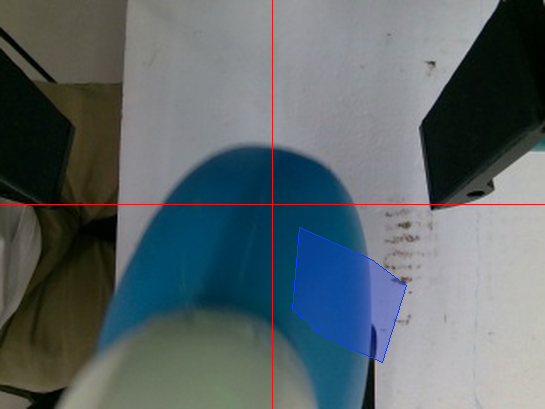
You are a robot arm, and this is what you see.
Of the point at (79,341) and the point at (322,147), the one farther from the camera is the point at (79,341).
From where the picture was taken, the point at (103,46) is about 102 cm away.
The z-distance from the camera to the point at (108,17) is 102 cm.
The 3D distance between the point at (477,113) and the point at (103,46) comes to 116 cm.
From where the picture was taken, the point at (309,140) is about 31 cm away.
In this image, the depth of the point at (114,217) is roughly 51 cm.
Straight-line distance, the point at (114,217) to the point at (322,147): 34 cm.
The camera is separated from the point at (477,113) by 7 cm.
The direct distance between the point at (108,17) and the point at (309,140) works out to 98 cm.
